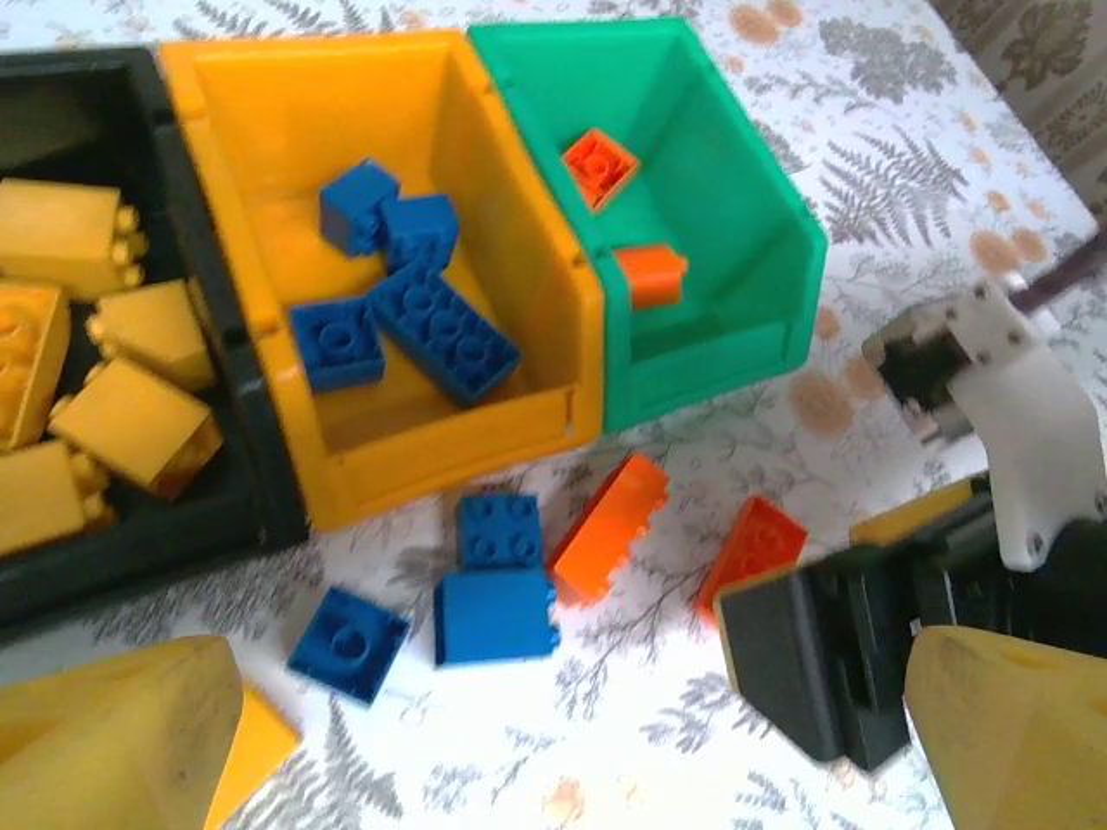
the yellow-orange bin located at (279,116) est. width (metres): 0.120
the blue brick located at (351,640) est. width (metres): 0.031
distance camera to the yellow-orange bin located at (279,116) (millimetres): 274
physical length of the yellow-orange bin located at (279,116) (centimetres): 18.0
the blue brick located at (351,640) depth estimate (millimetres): 236
